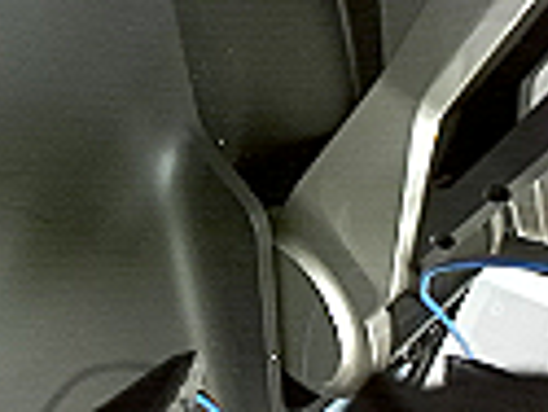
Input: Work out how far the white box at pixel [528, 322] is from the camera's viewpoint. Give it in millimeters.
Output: 845
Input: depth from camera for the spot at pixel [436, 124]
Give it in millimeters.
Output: 173
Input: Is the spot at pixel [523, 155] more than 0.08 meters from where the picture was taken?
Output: yep
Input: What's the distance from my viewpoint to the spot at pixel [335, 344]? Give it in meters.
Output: 0.217
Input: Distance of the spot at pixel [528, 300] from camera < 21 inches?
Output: nope
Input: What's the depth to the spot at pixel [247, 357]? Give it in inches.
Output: 9.9
